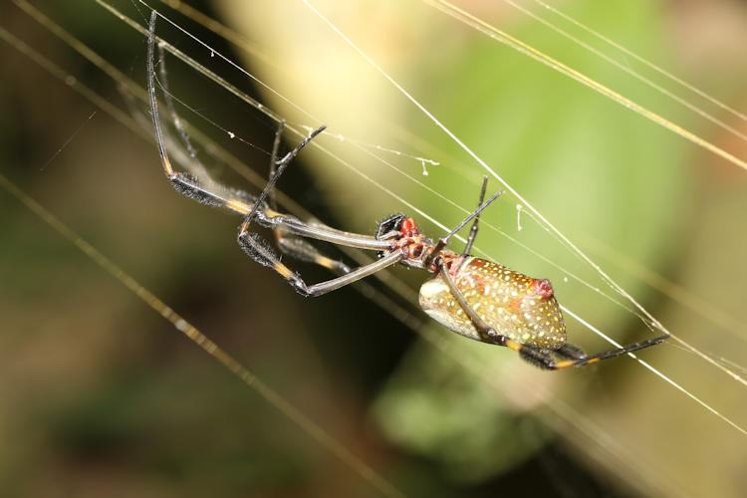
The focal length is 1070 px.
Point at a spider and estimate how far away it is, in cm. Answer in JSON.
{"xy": [402, 243], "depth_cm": 15.2}
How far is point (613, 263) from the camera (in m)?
0.155
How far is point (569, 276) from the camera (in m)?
0.153
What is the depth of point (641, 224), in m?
0.154
